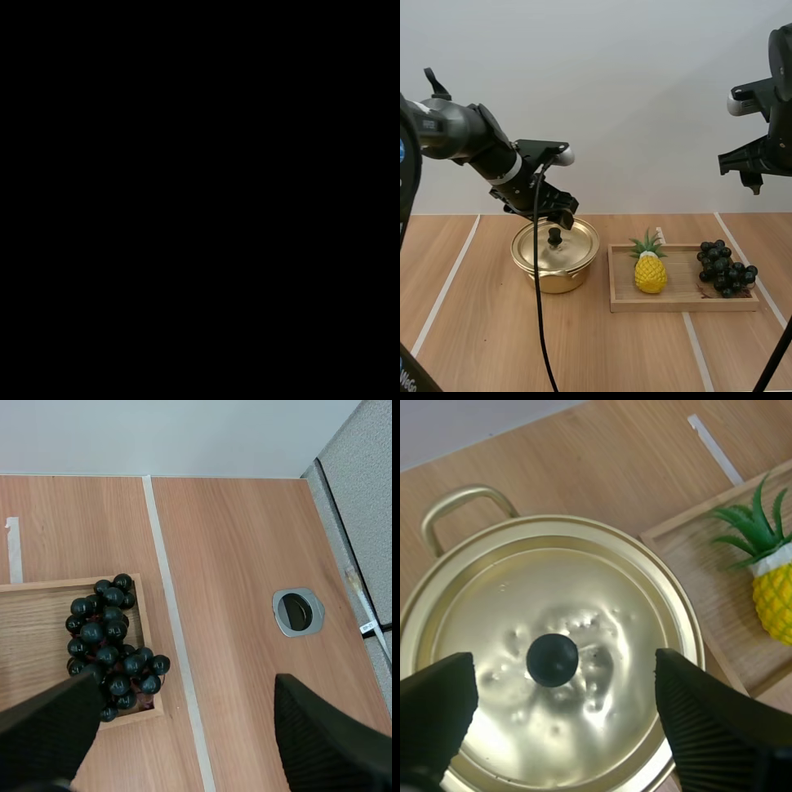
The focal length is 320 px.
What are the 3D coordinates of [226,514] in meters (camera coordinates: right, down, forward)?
(0.046, -0.121, 0.468)

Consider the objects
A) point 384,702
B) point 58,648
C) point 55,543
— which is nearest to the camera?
point 58,648

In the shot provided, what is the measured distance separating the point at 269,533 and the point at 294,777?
0.423 m

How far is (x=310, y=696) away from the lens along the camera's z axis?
0.088 m

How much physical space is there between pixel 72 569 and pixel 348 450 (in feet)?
1.298

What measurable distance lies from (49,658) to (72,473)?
24.0 centimetres

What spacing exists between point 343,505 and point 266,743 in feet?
1.145

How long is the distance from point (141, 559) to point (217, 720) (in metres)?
0.219

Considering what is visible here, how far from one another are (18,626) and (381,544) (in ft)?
1.456

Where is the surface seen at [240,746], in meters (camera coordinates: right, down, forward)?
(0.052, 0.176, 0.362)

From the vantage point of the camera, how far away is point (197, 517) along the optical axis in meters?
0.454

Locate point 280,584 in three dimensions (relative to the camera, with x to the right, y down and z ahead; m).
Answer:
(0.122, -0.016, 0.450)

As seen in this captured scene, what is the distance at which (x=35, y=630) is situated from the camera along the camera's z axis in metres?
0.347

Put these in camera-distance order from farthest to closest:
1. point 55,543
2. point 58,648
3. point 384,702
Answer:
point 384,702
point 55,543
point 58,648

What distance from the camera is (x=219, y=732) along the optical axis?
362mm

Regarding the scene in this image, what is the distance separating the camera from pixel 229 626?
0.409 meters

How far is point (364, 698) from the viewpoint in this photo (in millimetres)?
421

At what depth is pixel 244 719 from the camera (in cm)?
37.4

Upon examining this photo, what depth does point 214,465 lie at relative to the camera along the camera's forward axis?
458mm

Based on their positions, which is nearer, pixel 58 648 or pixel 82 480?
pixel 58 648

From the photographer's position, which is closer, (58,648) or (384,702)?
(58,648)

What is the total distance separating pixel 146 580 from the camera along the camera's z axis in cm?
40.4
